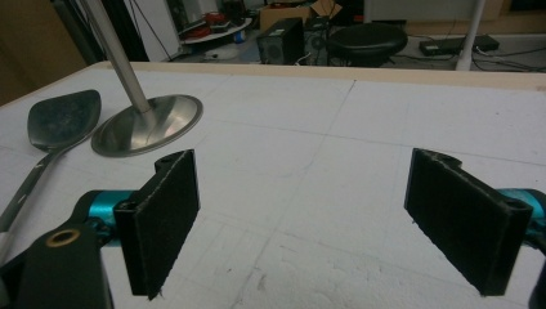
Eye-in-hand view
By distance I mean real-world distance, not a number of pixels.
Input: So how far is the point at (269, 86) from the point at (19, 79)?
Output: 1501 mm.
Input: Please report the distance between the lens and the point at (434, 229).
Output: 88 mm.
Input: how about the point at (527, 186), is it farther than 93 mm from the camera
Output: Yes.
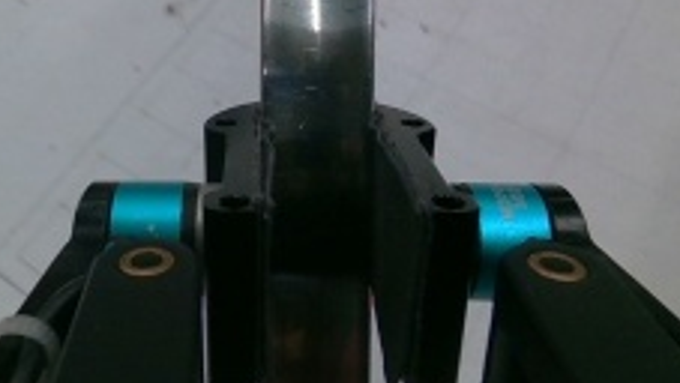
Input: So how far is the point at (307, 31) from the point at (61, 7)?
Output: 158 mm.
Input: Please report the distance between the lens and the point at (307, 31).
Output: 104 mm.
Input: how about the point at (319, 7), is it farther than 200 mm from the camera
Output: No.
